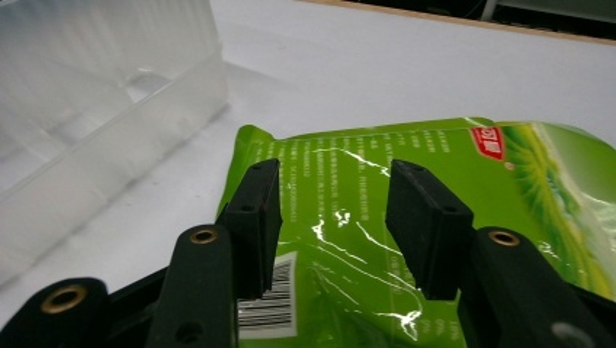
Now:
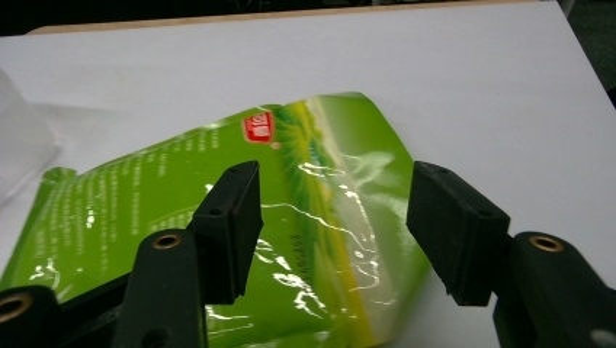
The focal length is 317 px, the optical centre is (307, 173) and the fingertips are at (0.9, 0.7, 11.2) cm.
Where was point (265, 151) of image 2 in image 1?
[499, 169]
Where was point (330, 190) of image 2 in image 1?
[579, 232]
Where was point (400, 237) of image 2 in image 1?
out of view
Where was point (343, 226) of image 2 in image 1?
[609, 277]
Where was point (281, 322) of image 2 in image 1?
out of view
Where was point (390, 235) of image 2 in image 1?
out of view
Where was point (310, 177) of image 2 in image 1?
[552, 211]
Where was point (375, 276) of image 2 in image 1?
out of view
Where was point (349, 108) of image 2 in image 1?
[583, 145]
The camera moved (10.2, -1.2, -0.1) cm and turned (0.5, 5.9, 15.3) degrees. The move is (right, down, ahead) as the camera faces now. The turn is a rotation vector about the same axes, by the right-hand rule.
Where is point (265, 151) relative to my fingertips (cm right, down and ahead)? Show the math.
Match in image 1: (499, 169)
Lens distortion: small
With the camera's turn undone = (499, 169) rotated by (-0.5, -5.9, -15.3) degrees = (450, 128)
Disparity in x = 450 − 265 = 185 px
Pixels from centre = 450 − 307 = 143 px
Depth = (focal length × move right − pixels from centre × move ahead) / disparity = (317 × 10.2 − 143 × (-0.1)) / 185 = (3233.4 − (-14.3)) / 185 = 3247.7 / 185 = 17.6 cm
Right of the camera = (x − centre x) × depth / focal length = (265 − 307) × 17.6 / 317 = -2.3 cm
Down from the camera = (y − centre y) × depth / focal length = (151 − 173) × 17.6 / 317 = -1.2 cm
Offset = (right, down, depth) − fingertips = (-2.3, -1.2, 17.6) − (0.9, 0.7, 11.2) = (-3.2, -1.9, 6.4) cm
Between the fingers? no
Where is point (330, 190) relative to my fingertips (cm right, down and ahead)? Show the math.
Match in image 1: (579, 232)
Lens distortion: small
With the camera's turn undone = (579, 232) rotated by (-0.5, -5.9, -15.3) degrees = (533, 166)
Disparity in x = 533 − 330 = 203 px
Pixels from centre = 533 − 307 = 226 px
Depth = (focal length × move right − pixels from centre × move ahead) / disparity = (317 × 10.2 − 226 × (-0.1)) / 203 = (3233.4 − (-22.6)) / 203 = 3256 / 203 = 16.0 cm
Right of the camera = (x − centre x) × depth / focal length = (330 − 307) × 16.0 / 317 = 1.2 cm
Down from the camera = (y − centre y) × depth / focal length = (190 − 173) × 16.0 / 317 = 0.9 cm
Offset = (right, down, depth) − fingertips = (1.2, 0.9, 16.0) − (0.9, 0.7, 11.2) = (0.3, 0.2, 4.8) cm
Between the fingers? no
